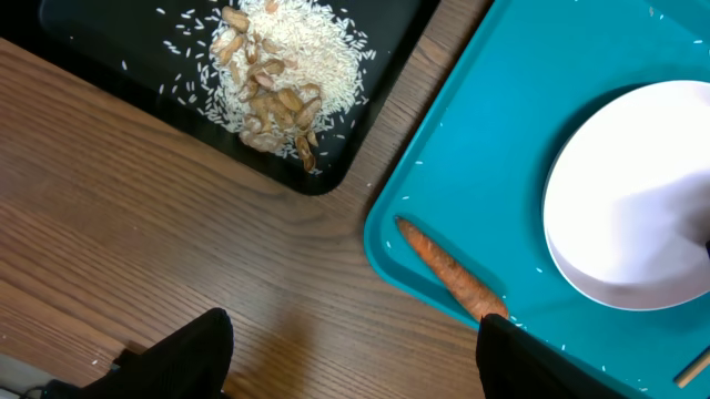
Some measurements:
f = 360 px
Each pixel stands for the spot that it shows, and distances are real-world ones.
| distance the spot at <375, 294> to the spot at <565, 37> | 25.7 cm |
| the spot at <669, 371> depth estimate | 33.9 cm |
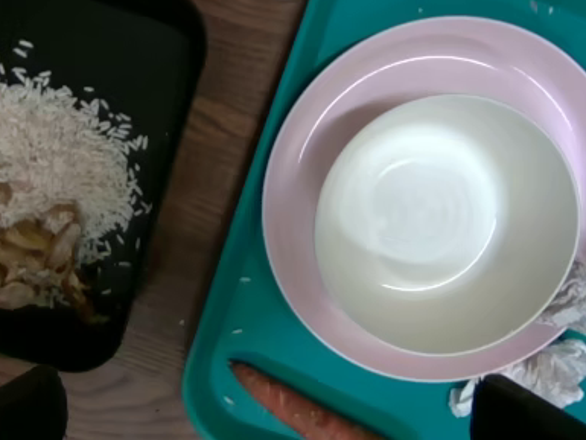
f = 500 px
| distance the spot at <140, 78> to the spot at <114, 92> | 1.5 cm |
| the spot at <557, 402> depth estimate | 25.7 cm |
